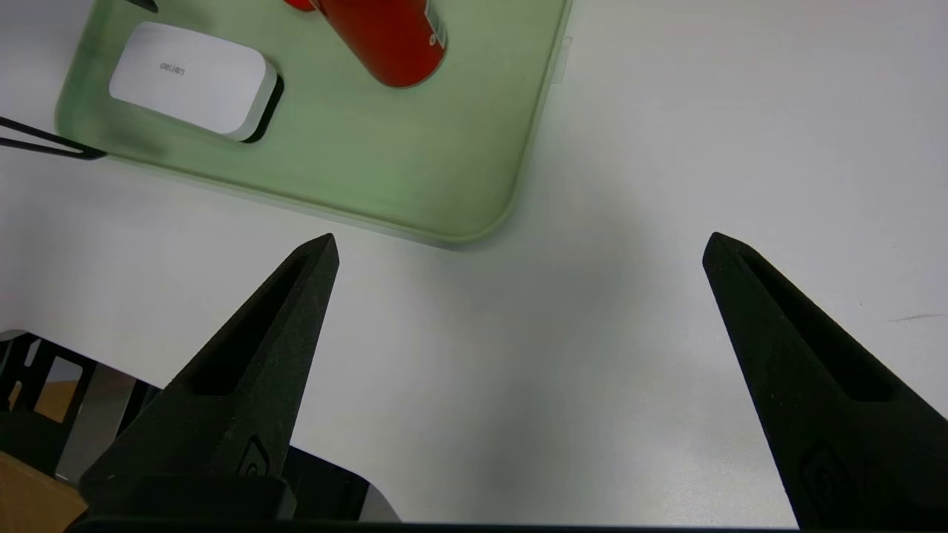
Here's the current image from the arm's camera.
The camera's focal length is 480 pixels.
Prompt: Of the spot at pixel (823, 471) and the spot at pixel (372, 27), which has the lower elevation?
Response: The spot at pixel (372, 27).

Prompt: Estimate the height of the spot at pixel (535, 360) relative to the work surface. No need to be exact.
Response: 0 centimeters.

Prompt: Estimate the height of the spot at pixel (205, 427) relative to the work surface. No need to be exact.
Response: 21 centimeters.

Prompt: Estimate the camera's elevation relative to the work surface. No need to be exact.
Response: 26 centimeters.

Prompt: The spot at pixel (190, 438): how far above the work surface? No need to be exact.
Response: 21 centimeters.

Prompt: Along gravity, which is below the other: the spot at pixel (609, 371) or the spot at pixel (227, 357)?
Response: The spot at pixel (609, 371).

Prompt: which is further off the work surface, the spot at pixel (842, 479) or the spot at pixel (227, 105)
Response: The spot at pixel (842, 479).

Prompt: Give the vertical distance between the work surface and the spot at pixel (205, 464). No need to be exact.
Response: 21 centimeters.

